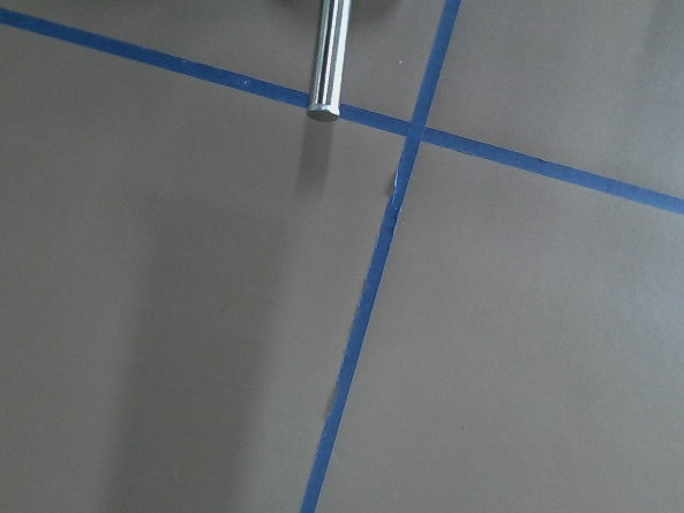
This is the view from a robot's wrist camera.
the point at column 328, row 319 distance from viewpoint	364 millimeters
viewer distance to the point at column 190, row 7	358 millimeters
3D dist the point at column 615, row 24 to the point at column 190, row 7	285 millimeters
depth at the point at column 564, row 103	359 millimeters
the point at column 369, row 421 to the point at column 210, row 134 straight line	223 millimeters
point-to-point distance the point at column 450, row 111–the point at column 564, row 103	78 millimeters
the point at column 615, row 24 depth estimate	357 millimeters
